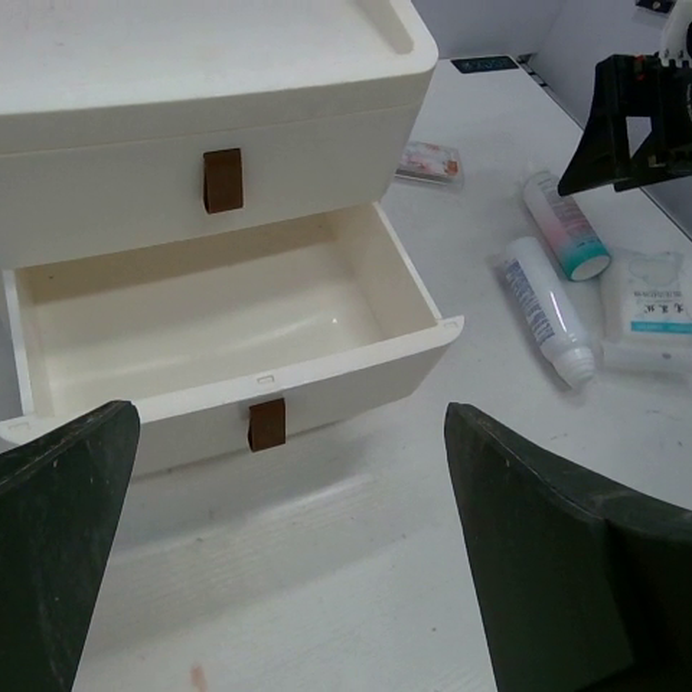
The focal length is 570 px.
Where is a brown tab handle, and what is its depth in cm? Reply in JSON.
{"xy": [222, 165], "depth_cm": 30.0}
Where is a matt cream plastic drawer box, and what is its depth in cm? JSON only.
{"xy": [68, 121], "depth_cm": 24.9}
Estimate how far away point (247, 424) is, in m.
0.326
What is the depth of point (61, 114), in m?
0.246
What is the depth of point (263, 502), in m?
0.419
